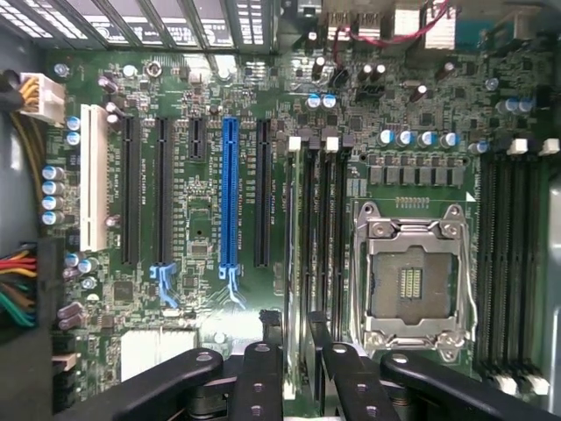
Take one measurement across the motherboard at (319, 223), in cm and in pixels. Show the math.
Actual size ≈ 31.6 cm
Edges: (47, 225), (542, 223)
Size in the image = √((542 - 47)² + (225 - 223)²) = 495 px
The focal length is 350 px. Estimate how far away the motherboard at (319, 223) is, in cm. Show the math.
Depth = focal length · actual size / size in the image = 350 · 31.6 / 495 = 22.3 cm
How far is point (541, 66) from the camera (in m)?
0.222
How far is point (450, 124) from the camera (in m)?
0.220
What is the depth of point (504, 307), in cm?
22.3
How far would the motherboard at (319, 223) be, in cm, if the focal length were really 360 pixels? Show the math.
Depth = focal length · actual size / size in the image = 360 · 31.6 / 495 = 23.0 cm
